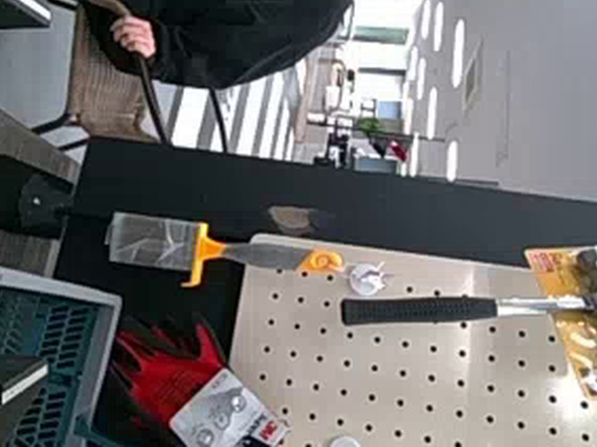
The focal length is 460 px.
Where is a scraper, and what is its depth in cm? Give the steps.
Location: (155, 241)
Endpoints: (108, 243), (332, 271)
Size in the image = sqrt((332 - 108)^2 + (271 - 243)^2) = 226 px
True size: about 23.6 cm
Depth = focal length * true size / size in the image = 460 * 23.6 / 226 = 48.0 cm
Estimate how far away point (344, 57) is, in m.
4.94
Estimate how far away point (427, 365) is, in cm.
46.5
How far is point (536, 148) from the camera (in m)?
3.10
